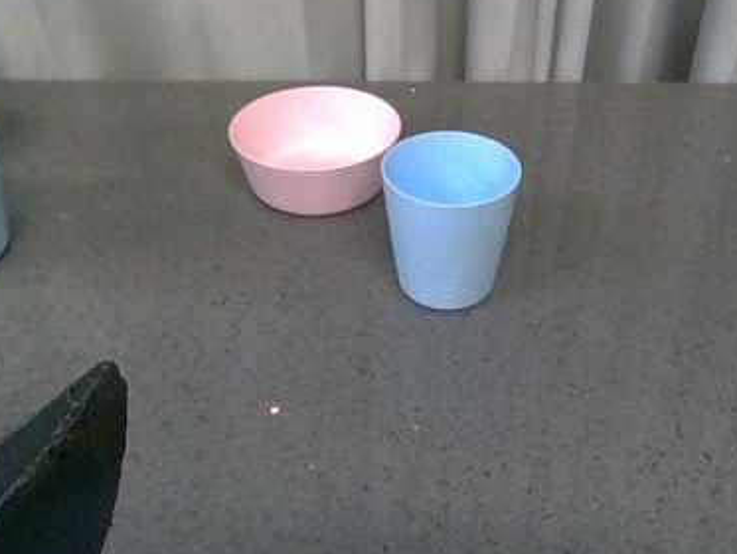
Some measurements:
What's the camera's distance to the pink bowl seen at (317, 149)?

Approximately 60.9 cm

